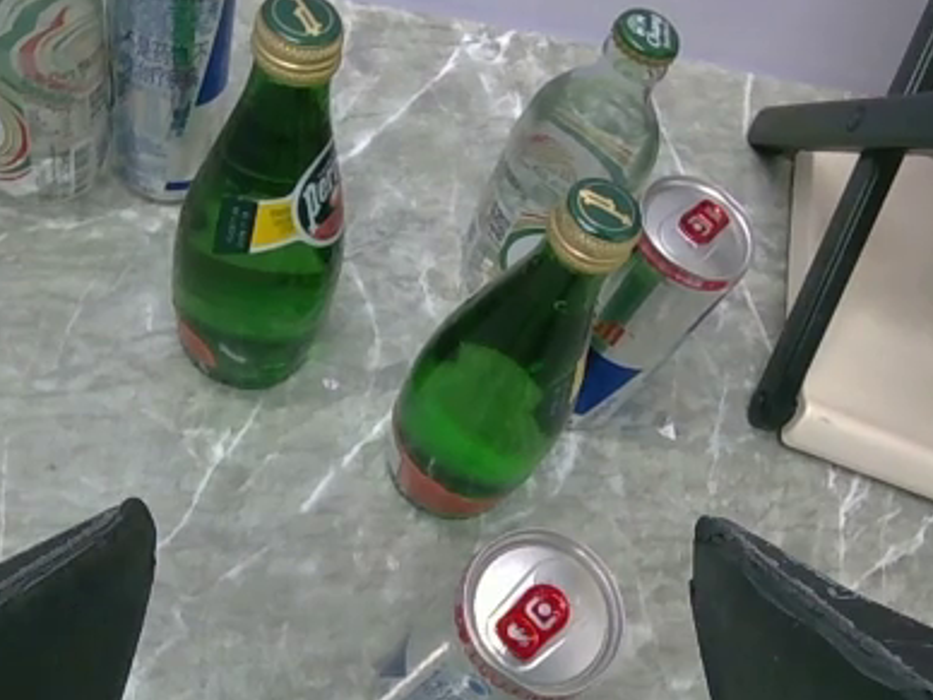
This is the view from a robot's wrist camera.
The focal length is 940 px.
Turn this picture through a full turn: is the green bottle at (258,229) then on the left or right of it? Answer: left
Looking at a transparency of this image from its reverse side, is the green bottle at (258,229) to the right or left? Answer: right
